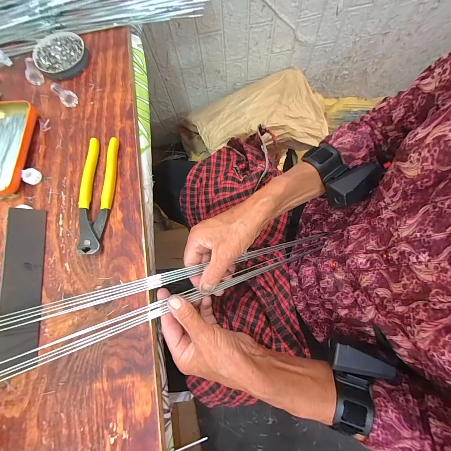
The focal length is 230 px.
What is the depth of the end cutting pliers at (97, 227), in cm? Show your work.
Edges: (110, 139), (93, 254)
Real size across the view ≈ 15.9 cm
Apparent size = √((110 - 93)² + (254 - 139)²) = 116 px
Depth = focal length · real size / apparent size = 230 · 15.9 / 116 = 31.5 cm
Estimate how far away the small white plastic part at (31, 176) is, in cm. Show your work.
Edges: (21, 176), (42, 176)
Real size across the view ≈ 3.0 cm
Apparent size = 42 - 21 = 21 px
Depth = focal length · real size / apparent size = 230 · 3.0 / 21 = 32.9 cm
